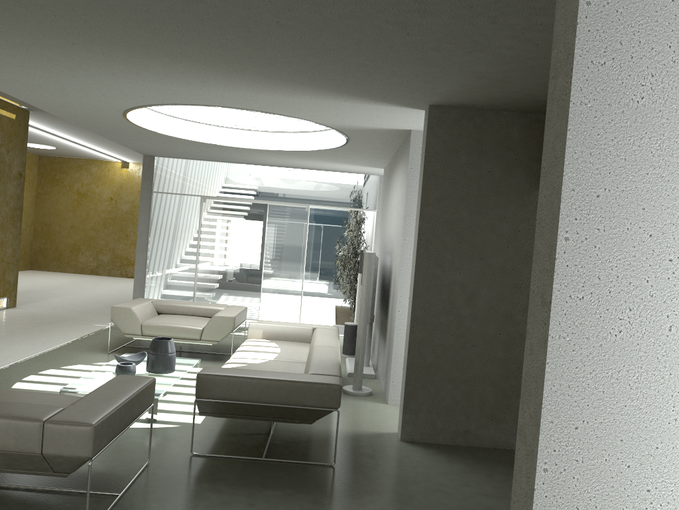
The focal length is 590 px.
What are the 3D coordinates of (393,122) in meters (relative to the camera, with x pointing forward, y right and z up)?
(5.47, 0.50, 1.23)

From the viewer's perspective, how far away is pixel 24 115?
9698 millimetres

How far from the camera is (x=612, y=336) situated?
1.77m

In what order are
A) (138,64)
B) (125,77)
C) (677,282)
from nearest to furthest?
(677,282)
(138,64)
(125,77)

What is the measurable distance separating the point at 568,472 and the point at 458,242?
3.04m

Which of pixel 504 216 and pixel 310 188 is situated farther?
pixel 310 188

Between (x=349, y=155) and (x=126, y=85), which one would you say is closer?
(x=126, y=85)

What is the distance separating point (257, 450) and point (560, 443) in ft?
9.59

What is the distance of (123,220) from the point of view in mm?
16792

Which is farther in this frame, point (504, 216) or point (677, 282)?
point (504, 216)

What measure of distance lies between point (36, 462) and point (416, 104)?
3556mm

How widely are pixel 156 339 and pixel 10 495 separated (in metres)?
2.26

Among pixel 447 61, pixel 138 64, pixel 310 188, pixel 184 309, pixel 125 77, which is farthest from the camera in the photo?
pixel 310 188

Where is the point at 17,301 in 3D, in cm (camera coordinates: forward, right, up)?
(1062, -582, -83)

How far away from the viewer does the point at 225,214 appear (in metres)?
9.66

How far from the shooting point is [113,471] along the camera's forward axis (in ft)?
12.2

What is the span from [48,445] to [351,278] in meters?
7.73

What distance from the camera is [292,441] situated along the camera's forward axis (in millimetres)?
4510

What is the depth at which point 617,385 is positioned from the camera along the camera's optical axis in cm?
177

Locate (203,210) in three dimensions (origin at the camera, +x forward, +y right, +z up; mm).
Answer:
(9650, -2225, 724)

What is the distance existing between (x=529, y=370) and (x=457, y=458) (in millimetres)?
2807

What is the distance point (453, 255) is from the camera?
15.5 feet

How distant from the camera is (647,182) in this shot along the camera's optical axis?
1.76m
